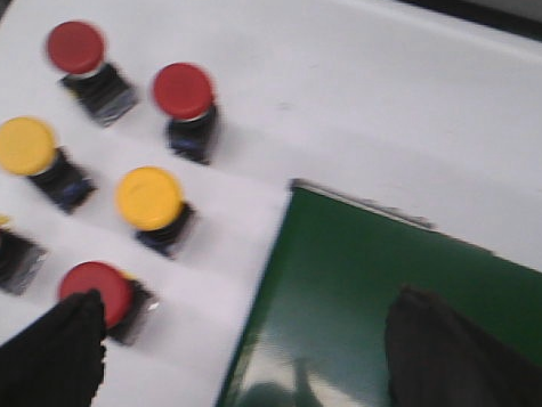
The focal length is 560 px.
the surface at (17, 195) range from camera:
15.3 inches
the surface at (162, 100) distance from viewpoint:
12.9 inches
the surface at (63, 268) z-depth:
14.6 inches
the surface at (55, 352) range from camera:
3.6 inches
